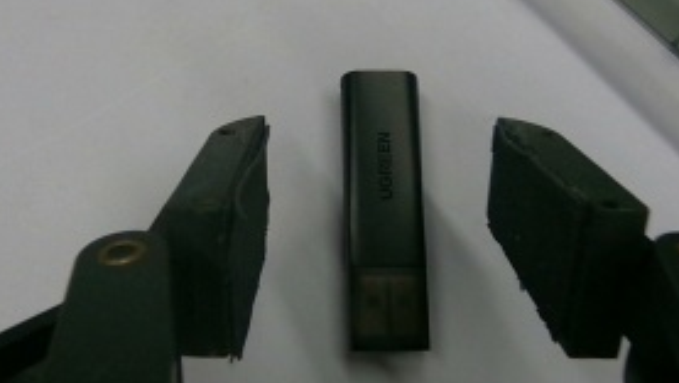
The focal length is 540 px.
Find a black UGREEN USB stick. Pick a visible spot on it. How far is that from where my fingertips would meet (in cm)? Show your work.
Where the fingertips would meet: at (377, 158), depth ≈ 11.2 cm
Black UGREEN USB stick: at (383, 202), depth ≈ 11.3 cm
Forward = object depth − fingertip depth = 11.3 − 11.2 = 0.1 cm
Right of the fingertips ≈ 0.1 cm
Down from the fingertips ≈ 0.9 cm
Distance = √(forward² + right² + down²) = √(0.1² + 0.1² + 0.9²) = 0.9 cm
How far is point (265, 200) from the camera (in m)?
0.089
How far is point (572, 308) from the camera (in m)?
0.071
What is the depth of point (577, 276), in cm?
6.9
